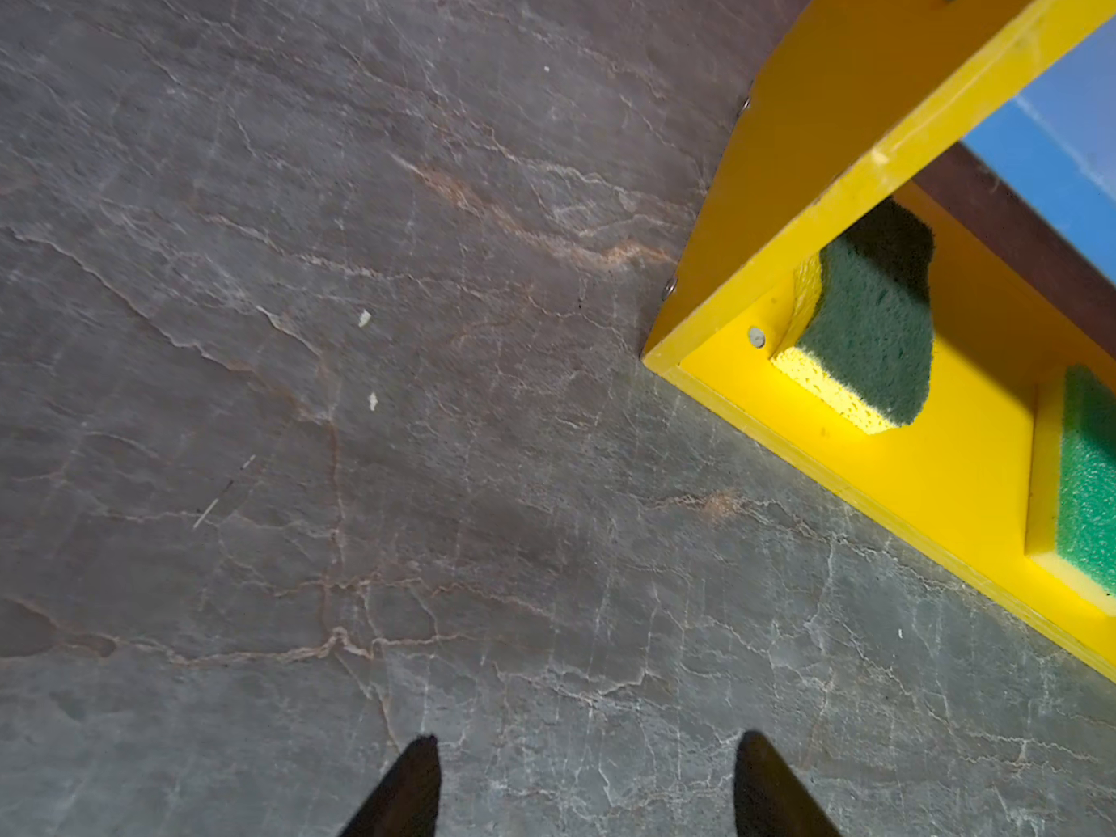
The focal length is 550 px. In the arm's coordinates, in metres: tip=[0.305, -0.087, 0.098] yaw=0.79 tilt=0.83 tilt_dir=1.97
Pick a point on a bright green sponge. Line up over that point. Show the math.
Bright green sponge: at (1091, 495)
Going straight down, the gripper lands at: (469, 703)
Gap right in the image ~ 0.312 m
Gap up in the image ~ 0.082 m
Image right, in the arm's axes = (cos(yaw), sin(yaw)) = (cos(0.79), sin(0.79)) = (0.704, 0.710)
Image up, in the arm's axes = (-sin(yaw), cos(yaw)) = (-0.710, 0.704)
Move = gap right * image right + gap up * image up = 0.312 * (0.704, 0.710) + 0.082 * (-0.710, 0.704) = (0.161, 0.279) m
Goal = tip + move = (0.305, -0.087) + (0.161, 0.279) = (0.466, 0.192) m
Distance to move = sqrt(0.161**2 + 0.279**2) = 0.322 m
Already lined up (within 0.02 m)? 0.322 >= 0.02, so no
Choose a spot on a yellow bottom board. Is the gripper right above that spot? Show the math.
Yellow bottom board: at (935, 479)
Going straight down, the gripper lands at: (469, 703)
Gap right in the image ~ 0.225 m
Gap up in the image ~ 0.087 m
Image right, in the arm's axes = (cos(yaw), sin(yaw)) = (cos(0.79), sin(0.79)) = (0.704, 0.710)
Image up, in the arm's axes = (-sin(yaw), cos(yaw)) = (-0.710, 0.704)
Move = gap right * image right + gap up * image up = 0.225 * (0.704, 0.710) + 0.087 * (-0.710, 0.704) = (0.097, 0.221) m
Goal = tip + move = (0.305, -0.087) + (0.097, 0.221) = (0.402, 0.134) m
Distance to move = sqrt(0.097**2 + 0.221**2) = 0.241 m
Lined up (within 0.02 m)? 0.241 >= 0.02, so no
